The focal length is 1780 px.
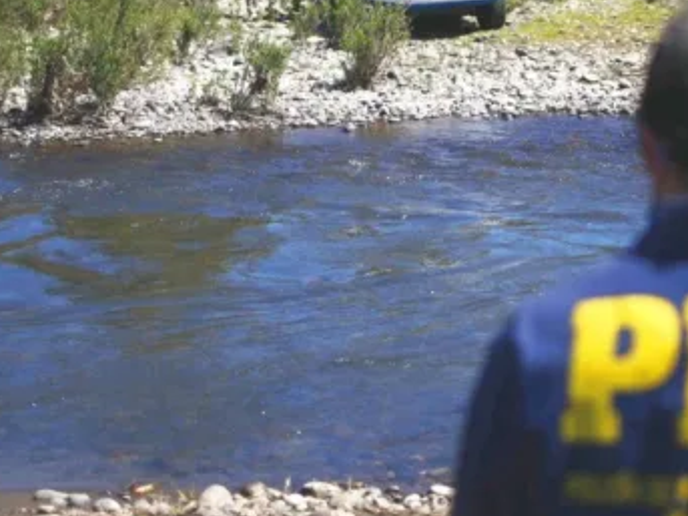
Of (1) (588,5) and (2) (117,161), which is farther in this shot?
(1) (588,5)

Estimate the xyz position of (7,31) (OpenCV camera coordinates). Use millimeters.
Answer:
(-3819, -2576, 20439)

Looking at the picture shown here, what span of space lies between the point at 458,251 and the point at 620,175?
3.10m

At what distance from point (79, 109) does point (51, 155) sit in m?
1.50

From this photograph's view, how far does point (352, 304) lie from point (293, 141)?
21.0 ft

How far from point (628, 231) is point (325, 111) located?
609 cm

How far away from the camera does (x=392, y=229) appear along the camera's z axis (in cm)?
1401

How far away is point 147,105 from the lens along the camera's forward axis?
19253 millimetres

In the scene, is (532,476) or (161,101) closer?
(532,476)

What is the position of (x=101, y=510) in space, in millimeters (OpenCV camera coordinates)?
(-1086, 1133, 8104)

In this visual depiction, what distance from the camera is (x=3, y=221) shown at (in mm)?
14739

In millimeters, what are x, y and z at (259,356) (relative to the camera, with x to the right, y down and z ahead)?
(-502, 587, 10712)

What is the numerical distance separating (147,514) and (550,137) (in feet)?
34.1

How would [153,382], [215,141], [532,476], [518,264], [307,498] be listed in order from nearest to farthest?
1. [532,476]
2. [307,498]
3. [153,382]
4. [518,264]
5. [215,141]

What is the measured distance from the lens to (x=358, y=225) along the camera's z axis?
46.6 ft

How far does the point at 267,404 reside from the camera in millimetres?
9787

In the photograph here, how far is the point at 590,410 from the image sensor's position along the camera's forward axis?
2.13 metres

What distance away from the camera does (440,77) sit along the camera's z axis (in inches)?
799

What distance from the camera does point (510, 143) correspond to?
17.5 meters

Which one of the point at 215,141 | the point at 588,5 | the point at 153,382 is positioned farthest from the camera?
the point at 588,5

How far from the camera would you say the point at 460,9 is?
72.6ft

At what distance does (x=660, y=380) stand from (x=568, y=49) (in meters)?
19.6
